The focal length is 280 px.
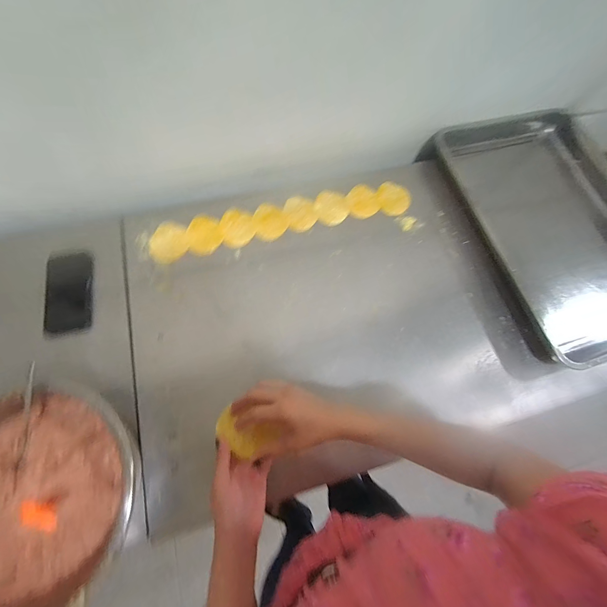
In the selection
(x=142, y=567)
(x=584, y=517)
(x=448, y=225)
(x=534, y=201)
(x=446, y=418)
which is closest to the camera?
(x=584, y=517)

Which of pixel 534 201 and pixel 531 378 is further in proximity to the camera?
pixel 534 201

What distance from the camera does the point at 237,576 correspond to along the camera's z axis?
297mm

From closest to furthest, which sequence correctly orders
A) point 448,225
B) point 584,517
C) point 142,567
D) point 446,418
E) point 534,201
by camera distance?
point 584,517 → point 446,418 → point 448,225 → point 534,201 → point 142,567

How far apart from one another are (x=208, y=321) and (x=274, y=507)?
887 millimetres

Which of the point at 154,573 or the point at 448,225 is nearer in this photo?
the point at 448,225

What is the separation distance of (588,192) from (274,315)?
807mm

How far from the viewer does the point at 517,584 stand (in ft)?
0.559

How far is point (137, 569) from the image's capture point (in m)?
1.015

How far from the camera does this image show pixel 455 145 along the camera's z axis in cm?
95.5

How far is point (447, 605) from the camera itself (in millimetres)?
169

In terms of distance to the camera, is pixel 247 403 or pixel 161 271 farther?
pixel 161 271

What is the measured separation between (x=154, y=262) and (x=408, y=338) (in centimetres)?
53.0

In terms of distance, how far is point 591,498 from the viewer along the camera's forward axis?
0.195 m

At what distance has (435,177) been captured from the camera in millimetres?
703

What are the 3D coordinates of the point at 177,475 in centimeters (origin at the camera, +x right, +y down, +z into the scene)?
(-20.4, 27.8, 45.6)

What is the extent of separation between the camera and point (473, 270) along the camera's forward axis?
605 mm

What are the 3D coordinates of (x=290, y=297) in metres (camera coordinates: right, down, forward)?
(-0.027, -0.011, 0.571)

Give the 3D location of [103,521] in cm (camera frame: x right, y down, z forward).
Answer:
(-26.7, 29.1, 37.5)

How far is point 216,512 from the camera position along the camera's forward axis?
0.323 meters

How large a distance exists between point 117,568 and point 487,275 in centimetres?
149.5

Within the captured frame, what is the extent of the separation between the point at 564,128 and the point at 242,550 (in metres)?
1.069

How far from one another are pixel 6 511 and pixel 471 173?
4.232 feet
